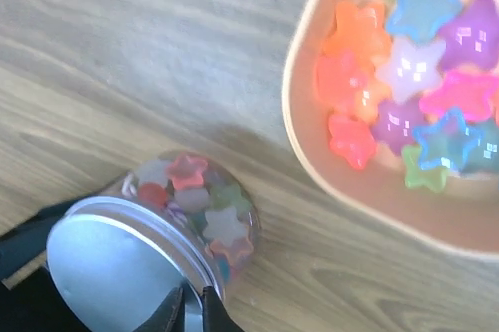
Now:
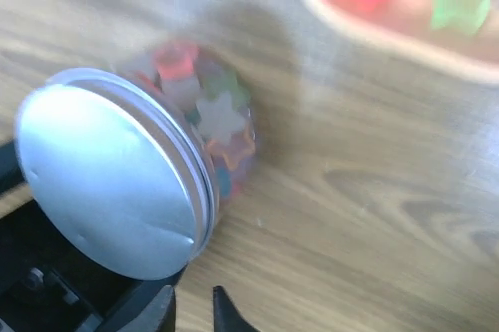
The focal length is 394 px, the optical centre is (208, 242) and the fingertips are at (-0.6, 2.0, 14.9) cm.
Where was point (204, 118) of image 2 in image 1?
[211, 225]
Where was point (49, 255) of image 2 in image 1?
[56, 322]
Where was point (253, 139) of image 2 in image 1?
[252, 241]
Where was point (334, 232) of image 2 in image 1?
[317, 316]
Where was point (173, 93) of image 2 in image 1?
[184, 200]
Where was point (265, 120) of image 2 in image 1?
[263, 222]
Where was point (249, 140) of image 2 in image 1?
[249, 243]
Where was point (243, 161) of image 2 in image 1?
[242, 257]
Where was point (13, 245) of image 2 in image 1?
[27, 319]
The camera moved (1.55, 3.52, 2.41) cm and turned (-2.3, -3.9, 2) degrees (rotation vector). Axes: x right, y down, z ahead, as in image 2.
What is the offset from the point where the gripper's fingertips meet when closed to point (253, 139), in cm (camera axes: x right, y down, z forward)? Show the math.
In image 1: (252, 241)
Lens distortion: small
With the camera's turn undone = (252, 241) rotated by (2.3, 3.9, -2) degrees = (279, 223)
Parallax in y = 223 − 139 = 84 px
Pixels from centre = 223 − 242 = -19 px
Depth = (focal length × move down − pixels from centre × move ahead) ÷ parallax = (394 × 3.52 − (-19) × 2.41) ÷ 84 = (1386.88 − (-45.79)) ÷ 84 = 1432.67 ÷ 84 = 17.1 cm
Right of the camera = (x − centre x) × depth ÷ focal length = (253 − 208) × 17.1 ÷ 394 = 2.0 cm
Down from the camera = (y − centre y) × depth ÷ focal length = (139 − 242) × 17.1 ÷ 394 = -4.5 cm
From the fingertips = (right, down, depth) − fingertips = (2.0, -4.5, 17.1) − (-0.6, 2.0, 14.9) = (2.6, -6.5, 2.2) cm
Is that point where the fingertips would close? no
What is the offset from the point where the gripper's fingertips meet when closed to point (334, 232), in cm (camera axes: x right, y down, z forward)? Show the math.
In image 1: (317, 316)
Lens distortion: small
With the camera's turn undone = (317, 316) rotated by (2.3, 3.9, -2) degrees = (348, 297)
Parallax in y = 297 − 232 = 65 px
Pixels from centre = 297 − 242 = 55 px
Depth = (focal length × move down − pixels from centre × move ahead) ÷ parallax = (394 × 3.52 − 55 × 2.41) ÷ 65 = (1386.88 − 132.55) ÷ 65 = 1254.33 ÷ 65 = 19.3 cm
Right of the camera = (x − centre x) × depth ÷ focal length = (334 − 208) × 19.3 ÷ 394 = 6.2 cm
Down from the camera = (y − centre y) × depth ÷ focal length = (232 − 242) × 19.3 ÷ 394 = -0.5 cm
From the fingertips = (right, down, depth) − fingertips = (6.2, -0.5, 19.3) − (-0.6, 2.0, 14.9) = (6.8, -2.5, 4.4) cm
Is that point where the fingertips would close? no
